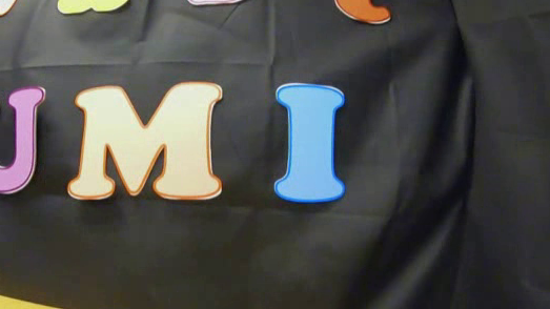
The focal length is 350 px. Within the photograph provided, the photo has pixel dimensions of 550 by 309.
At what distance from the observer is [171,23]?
83.0cm

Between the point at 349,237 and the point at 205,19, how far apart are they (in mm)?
734

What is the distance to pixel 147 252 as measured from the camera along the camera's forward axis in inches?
27.86

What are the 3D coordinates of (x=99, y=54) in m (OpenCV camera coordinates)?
(-0.439, -0.330, 0.777)

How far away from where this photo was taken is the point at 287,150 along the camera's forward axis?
78.6cm

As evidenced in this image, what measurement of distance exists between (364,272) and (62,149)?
2.696 ft

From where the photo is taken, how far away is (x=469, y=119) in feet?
2.660

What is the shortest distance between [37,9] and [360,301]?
1350 millimetres

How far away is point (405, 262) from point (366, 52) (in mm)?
622

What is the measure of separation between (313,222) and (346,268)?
15.3cm

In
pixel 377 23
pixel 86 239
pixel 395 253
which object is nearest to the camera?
pixel 86 239

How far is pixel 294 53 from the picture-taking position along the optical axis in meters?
0.844

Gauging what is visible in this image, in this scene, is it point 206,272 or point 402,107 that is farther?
point 402,107

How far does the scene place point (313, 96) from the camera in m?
0.817

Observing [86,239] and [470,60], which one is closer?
[86,239]

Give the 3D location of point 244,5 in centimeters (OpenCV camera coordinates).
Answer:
(-6.2, -48.3, 86.8)

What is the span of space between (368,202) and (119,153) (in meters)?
0.604

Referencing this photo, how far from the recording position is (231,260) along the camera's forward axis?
72.9 centimetres

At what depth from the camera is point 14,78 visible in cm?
72.1

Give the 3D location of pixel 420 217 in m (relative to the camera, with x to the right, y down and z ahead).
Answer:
(0.371, 0.157, 0.783)

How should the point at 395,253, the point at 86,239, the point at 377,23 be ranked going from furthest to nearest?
the point at 377,23
the point at 395,253
the point at 86,239

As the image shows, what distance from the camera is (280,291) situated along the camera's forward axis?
2.394 feet
